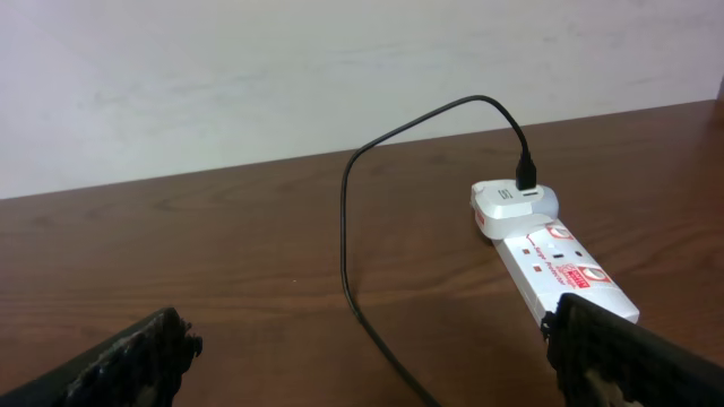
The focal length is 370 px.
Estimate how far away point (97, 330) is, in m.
0.343
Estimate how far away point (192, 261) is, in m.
0.414
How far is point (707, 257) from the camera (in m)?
0.308
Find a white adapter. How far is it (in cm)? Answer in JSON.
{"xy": [554, 269], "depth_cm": 28.7}
